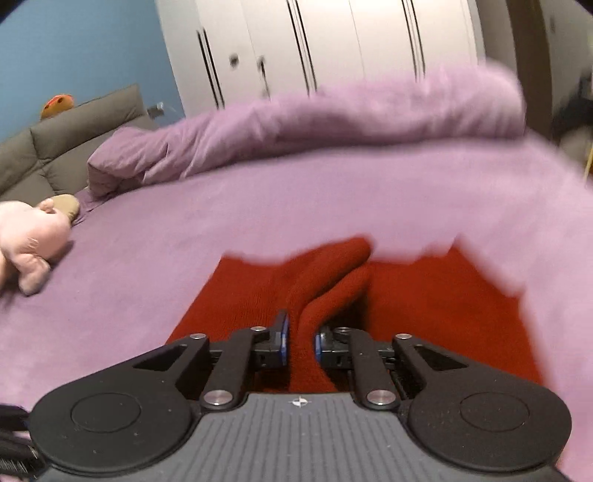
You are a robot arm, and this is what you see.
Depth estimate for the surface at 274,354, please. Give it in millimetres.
92
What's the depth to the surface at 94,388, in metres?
0.048
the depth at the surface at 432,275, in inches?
8.2
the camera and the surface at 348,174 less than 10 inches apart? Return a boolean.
false
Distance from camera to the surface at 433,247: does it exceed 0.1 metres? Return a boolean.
true
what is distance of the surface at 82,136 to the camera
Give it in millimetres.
1094
